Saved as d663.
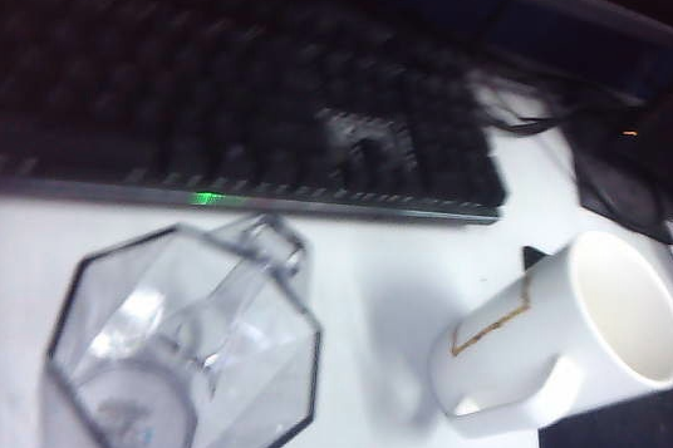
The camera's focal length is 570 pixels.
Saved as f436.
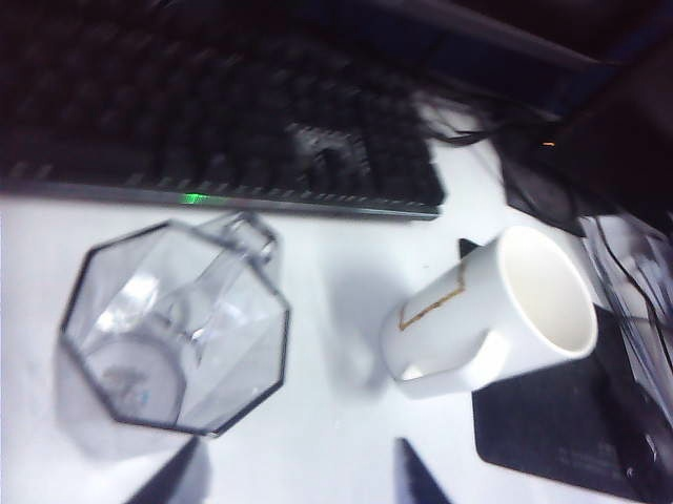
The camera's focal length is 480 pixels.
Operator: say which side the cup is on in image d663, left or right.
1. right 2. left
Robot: 1
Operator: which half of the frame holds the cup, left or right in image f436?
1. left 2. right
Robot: 2
